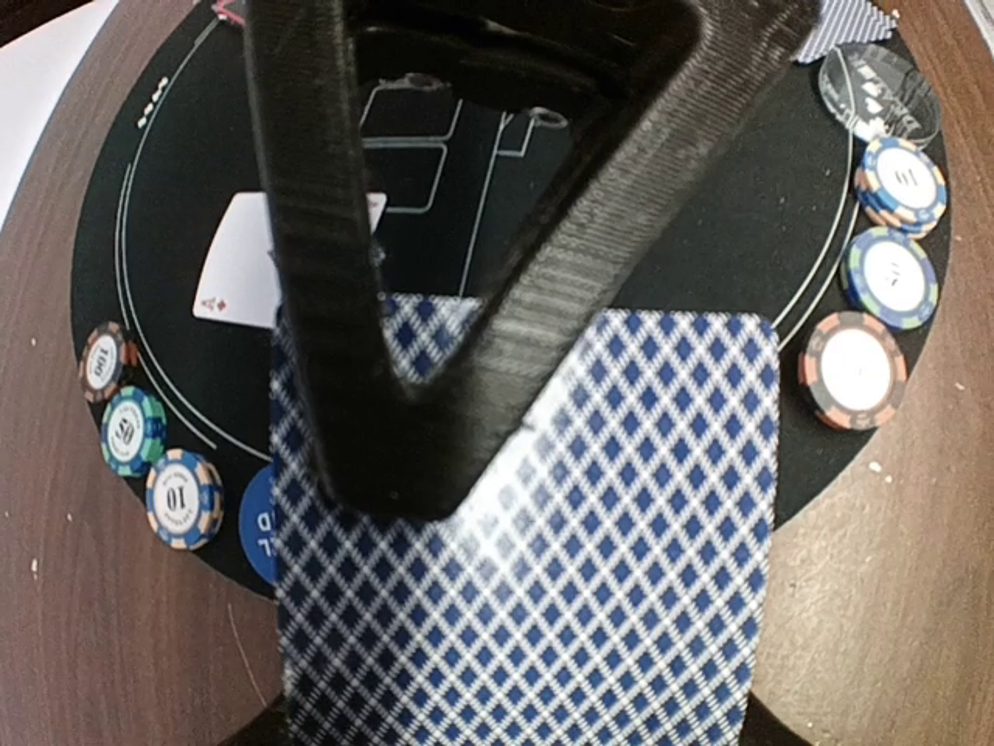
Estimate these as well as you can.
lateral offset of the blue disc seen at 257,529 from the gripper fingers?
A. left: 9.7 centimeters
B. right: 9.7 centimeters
A

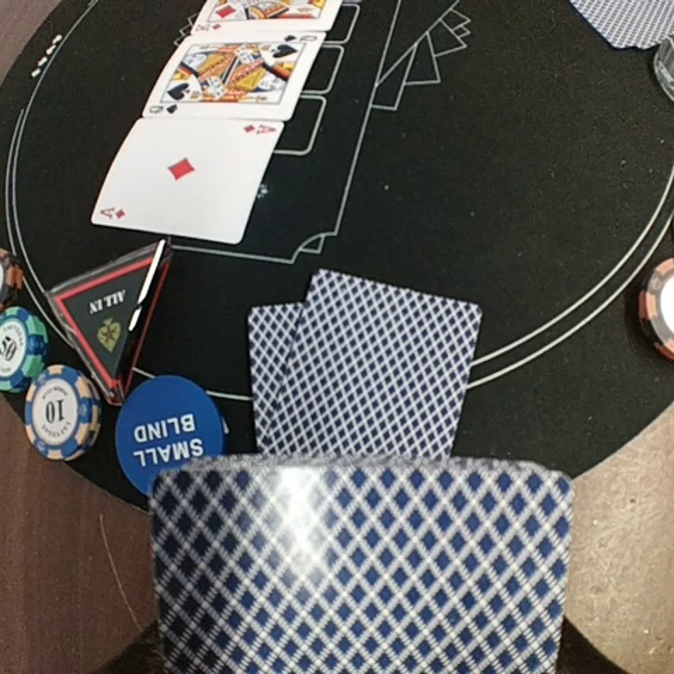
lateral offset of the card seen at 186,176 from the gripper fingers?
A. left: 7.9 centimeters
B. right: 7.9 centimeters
A

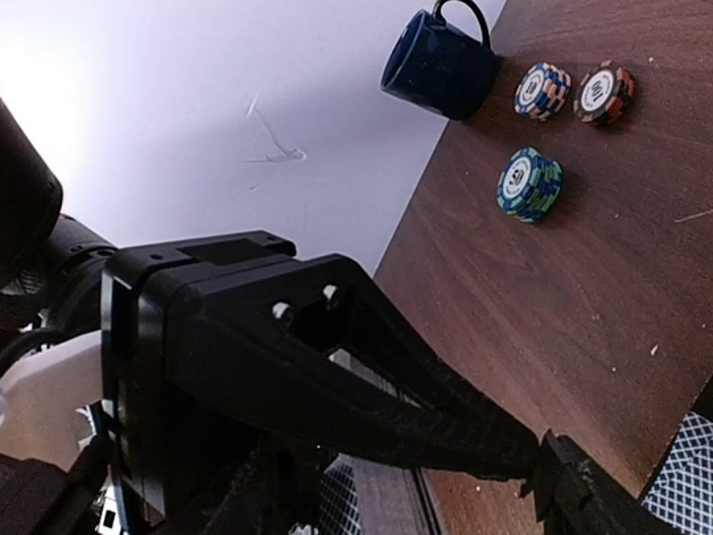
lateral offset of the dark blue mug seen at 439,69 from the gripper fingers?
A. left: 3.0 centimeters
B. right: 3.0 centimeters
B

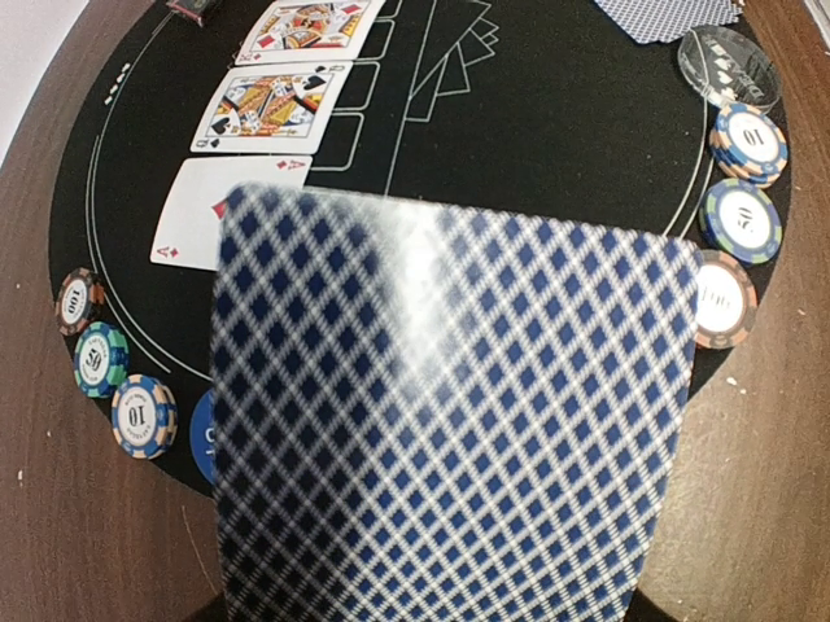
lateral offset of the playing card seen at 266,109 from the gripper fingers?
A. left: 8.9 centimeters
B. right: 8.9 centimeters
A

